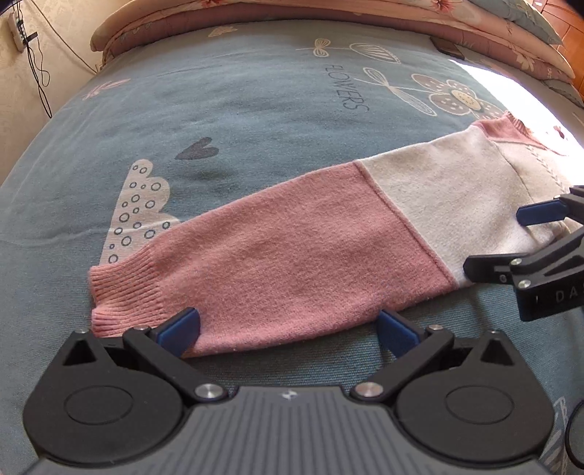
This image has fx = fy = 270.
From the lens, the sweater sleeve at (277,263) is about 16.6 centimeters away.
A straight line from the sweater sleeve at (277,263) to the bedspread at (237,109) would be 19.7 centimeters long.
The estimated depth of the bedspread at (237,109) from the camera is 26.9 centimeters.
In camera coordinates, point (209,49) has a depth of 40.9 centimeters.
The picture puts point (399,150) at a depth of 21.6 centimeters.
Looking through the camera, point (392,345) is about 12.0 centimeters away.
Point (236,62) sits 35.1 centimeters from the camera.
